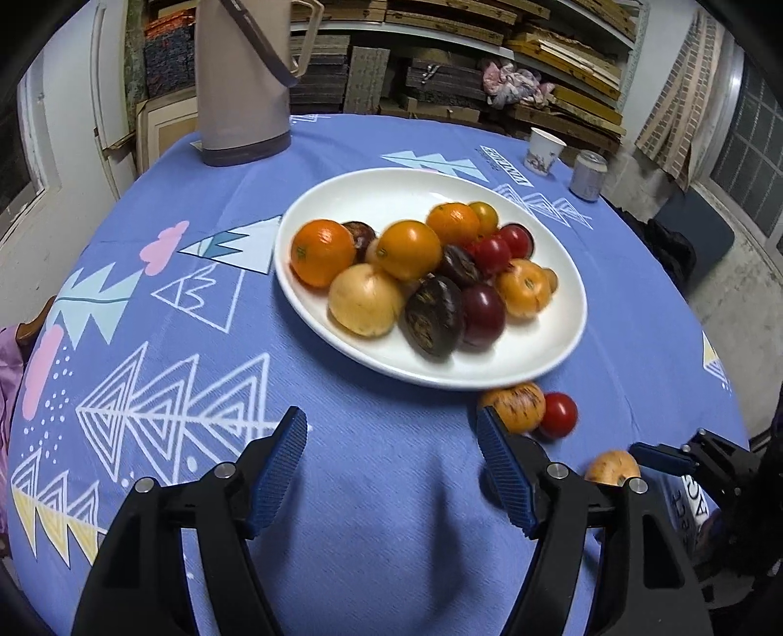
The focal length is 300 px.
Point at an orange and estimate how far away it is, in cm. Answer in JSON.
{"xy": [322, 246], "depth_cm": 18.1}
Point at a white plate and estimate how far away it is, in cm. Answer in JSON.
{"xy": [379, 197], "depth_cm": 28.8}
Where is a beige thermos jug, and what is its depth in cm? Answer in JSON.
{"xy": [238, 131], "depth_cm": 32.3}
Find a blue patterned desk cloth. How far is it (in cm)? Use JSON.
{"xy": [172, 354], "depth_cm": 17.2}
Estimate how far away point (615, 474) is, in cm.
13.5
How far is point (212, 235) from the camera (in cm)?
25.1
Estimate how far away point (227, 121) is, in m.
0.305
